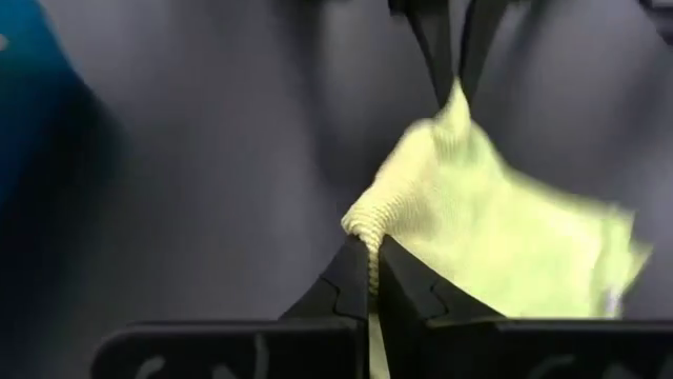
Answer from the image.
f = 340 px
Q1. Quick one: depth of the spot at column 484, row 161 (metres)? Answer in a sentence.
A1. The spot at column 484, row 161 lies at roughly 0.203 m from the camera.

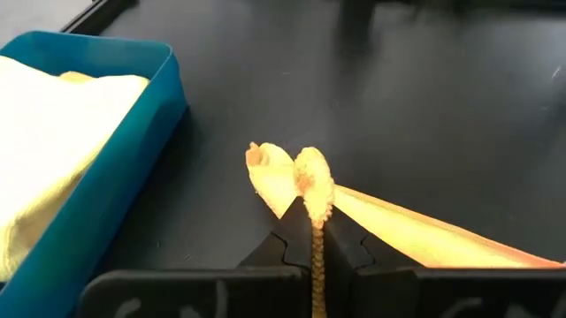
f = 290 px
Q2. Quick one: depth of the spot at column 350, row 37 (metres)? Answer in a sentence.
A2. The spot at column 350, row 37 lies at roughly 0.368 m from the camera.

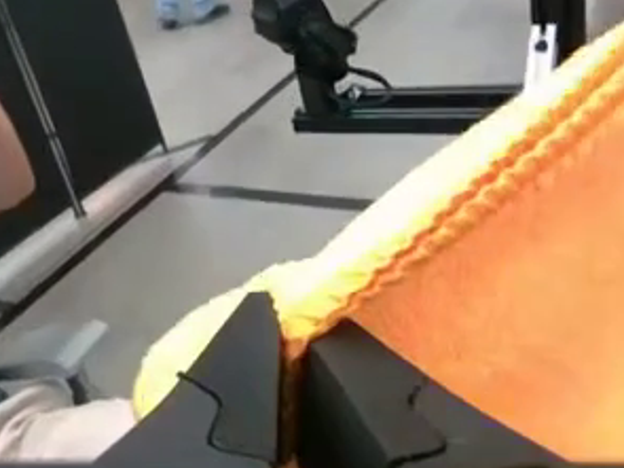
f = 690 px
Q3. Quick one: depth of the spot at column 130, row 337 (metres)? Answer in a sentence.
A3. The spot at column 130, row 337 lies at roughly 1.870 m from the camera.

